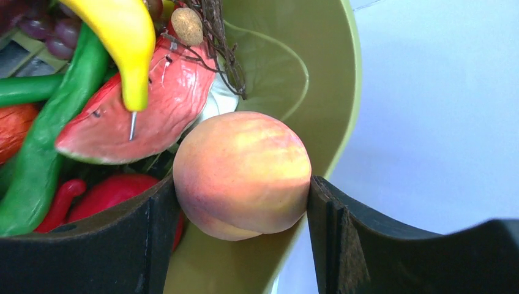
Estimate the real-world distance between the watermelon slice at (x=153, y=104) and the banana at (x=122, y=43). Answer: Best guess: 4.6cm.
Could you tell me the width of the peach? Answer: I'd estimate 6.5cm.
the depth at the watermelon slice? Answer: The watermelon slice sits about 17.9cm away.
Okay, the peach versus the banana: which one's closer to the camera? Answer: The peach is closer.
